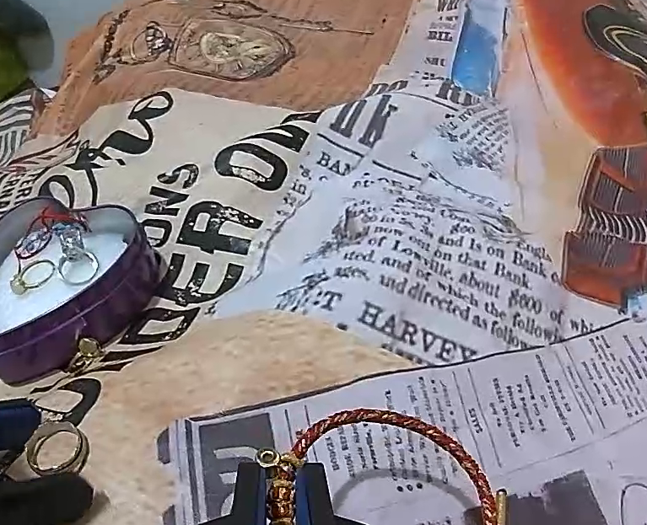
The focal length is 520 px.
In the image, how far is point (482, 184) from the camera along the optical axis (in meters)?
0.32

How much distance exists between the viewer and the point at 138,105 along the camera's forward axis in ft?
1.33

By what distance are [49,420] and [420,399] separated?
0.14 m

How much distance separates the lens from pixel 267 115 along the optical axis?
1.228ft

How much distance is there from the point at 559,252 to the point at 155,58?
444 millimetres

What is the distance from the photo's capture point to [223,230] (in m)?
0.27

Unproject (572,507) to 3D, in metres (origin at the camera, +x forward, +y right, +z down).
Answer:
(0.155, 0.091, 0.082)

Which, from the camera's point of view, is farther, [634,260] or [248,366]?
[634,260]

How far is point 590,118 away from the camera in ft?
1.39

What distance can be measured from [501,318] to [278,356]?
0.317ft

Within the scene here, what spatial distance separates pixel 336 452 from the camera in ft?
0.54

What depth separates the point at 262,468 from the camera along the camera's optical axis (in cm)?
11.1

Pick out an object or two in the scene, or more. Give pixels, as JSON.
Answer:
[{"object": "red bracelet", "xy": [397, 445]}]

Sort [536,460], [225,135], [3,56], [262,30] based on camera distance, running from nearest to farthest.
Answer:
[536,460] < [225,135] < [262,30] < [3,56]

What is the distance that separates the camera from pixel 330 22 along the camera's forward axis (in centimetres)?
57.1

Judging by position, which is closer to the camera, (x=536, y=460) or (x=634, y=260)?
(x=536, y=460)

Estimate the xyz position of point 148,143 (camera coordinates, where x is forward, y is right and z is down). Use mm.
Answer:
(355, -122, -89)

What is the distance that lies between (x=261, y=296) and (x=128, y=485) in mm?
96
